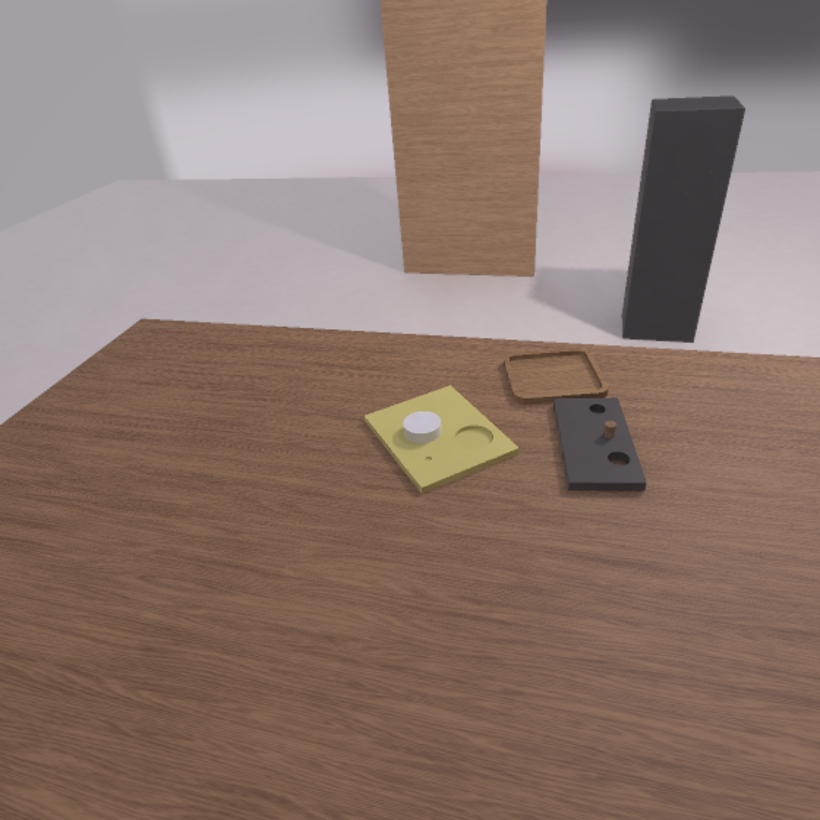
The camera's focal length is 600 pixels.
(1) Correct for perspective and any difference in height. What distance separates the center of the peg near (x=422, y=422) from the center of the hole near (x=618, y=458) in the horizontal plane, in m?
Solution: 0.243
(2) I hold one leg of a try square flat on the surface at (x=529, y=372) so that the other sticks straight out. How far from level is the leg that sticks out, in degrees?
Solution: 90
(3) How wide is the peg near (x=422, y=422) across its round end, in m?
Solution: 0.049
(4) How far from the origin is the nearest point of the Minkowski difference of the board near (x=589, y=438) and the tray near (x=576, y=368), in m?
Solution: 0.008
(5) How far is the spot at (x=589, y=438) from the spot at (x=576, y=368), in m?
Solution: 0.181
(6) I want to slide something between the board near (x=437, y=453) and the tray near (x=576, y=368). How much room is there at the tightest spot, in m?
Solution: 0.062
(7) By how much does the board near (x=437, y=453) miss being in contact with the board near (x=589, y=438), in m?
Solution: 0.052
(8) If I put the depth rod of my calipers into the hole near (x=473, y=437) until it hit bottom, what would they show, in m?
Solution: 0.006
